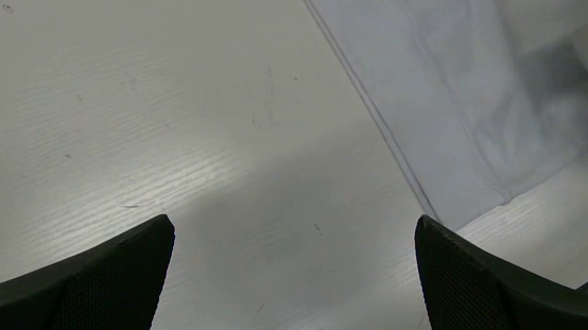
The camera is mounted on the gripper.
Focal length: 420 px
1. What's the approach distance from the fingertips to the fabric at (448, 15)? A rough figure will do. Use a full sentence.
Along where the gripper points, the separation between its tips and the fabric at (448, 15) is 0.28 m.
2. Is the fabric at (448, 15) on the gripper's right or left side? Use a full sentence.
To line up with the fabric at (448, 15), the gripper must shift right.
